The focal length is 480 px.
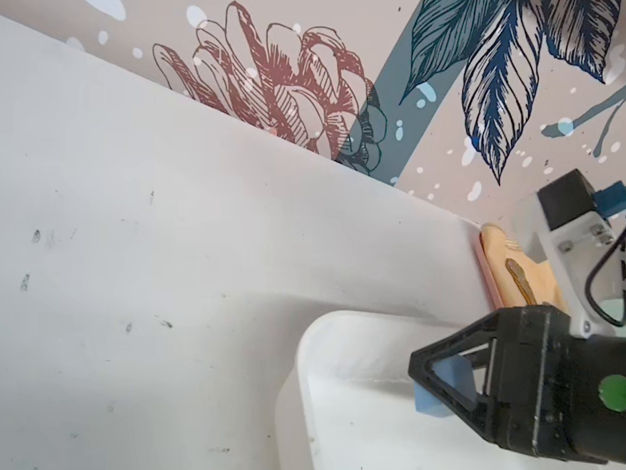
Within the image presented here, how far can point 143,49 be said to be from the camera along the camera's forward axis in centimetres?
50.1

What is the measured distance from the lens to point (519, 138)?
0.603 metres

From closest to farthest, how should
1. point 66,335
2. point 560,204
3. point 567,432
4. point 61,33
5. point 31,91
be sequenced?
point 567,432
point 560,204
point 66,335
point 31,91
point 61,33

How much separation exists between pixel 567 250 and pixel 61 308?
300 mm

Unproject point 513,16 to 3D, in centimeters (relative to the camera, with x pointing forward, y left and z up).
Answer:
(50.8, -21.4, 21.4)

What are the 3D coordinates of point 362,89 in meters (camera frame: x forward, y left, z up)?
(0.545, -0.058, 0.149)

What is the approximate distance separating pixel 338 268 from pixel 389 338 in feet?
0.370

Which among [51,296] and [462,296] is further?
[462,296]

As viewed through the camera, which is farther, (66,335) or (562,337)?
(66,335)

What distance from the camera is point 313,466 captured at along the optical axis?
23.5cm

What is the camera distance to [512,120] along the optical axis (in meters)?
0.585

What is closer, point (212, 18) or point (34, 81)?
point (34, 81)

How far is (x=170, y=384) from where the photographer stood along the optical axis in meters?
0.300

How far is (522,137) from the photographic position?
60.1 cm

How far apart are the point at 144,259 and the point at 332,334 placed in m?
0.144

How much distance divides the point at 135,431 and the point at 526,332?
21.8cm

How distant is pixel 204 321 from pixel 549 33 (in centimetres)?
46.0

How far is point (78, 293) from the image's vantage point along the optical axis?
313mm

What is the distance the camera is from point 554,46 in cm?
52.9

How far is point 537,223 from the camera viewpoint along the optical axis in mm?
263

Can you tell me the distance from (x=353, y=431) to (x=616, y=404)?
18.0 cm

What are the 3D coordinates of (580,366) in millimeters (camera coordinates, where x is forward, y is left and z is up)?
(218, -130, -60)

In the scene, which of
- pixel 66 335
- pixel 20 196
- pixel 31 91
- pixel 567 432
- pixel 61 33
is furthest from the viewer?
pixel 61 33
